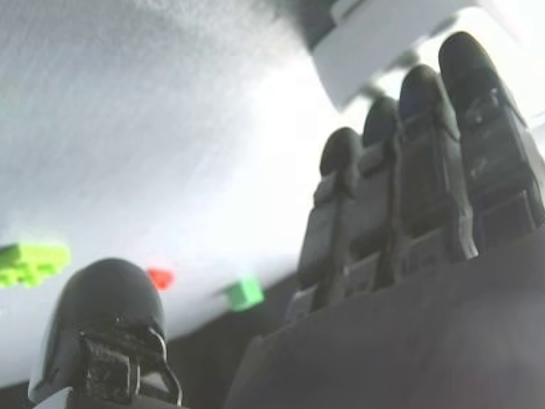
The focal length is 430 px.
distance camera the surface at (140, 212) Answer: Approximately 25.7 cm.
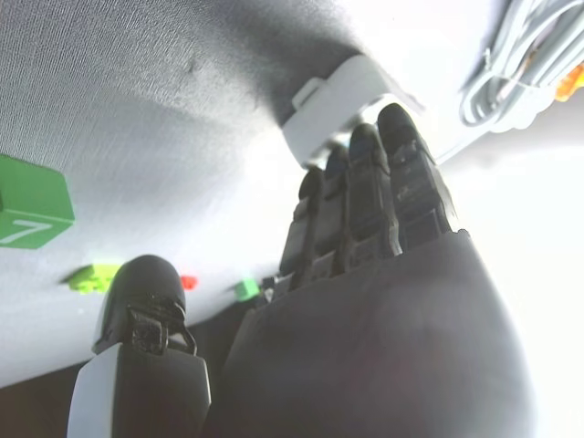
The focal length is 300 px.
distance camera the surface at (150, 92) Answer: Approximately 12.2 cm.
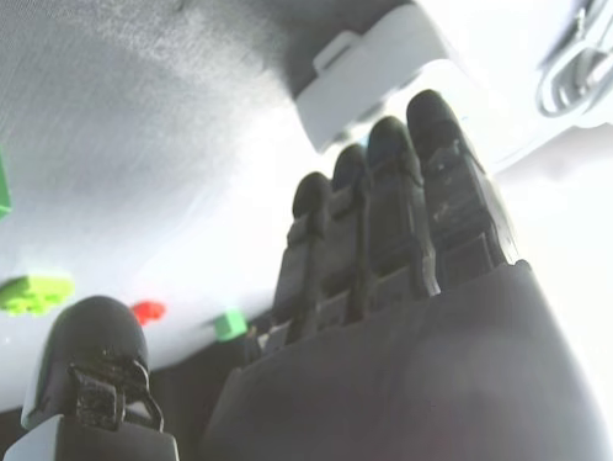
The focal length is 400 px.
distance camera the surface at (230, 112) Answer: Approximately 17.4 cm.
